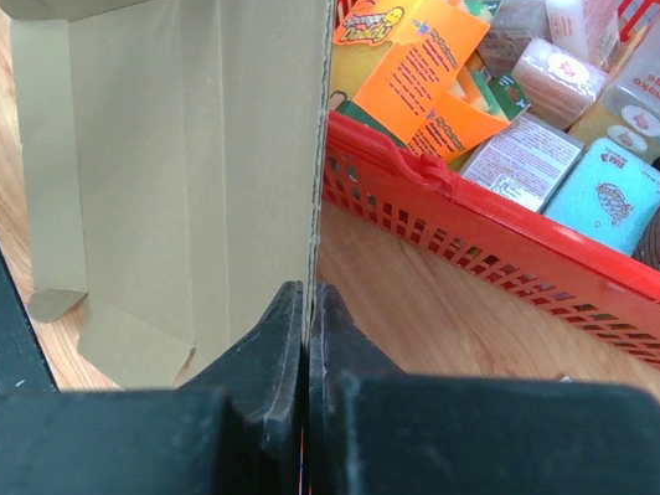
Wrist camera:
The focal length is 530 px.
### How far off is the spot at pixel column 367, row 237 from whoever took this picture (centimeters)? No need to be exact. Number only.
53

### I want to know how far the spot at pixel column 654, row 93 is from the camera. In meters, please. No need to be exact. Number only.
0.41

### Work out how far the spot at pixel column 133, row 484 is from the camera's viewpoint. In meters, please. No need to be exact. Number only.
0.03

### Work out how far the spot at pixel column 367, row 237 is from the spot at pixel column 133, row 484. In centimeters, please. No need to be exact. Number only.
50

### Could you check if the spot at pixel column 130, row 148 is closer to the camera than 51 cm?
Yes

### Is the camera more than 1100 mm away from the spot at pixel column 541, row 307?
No

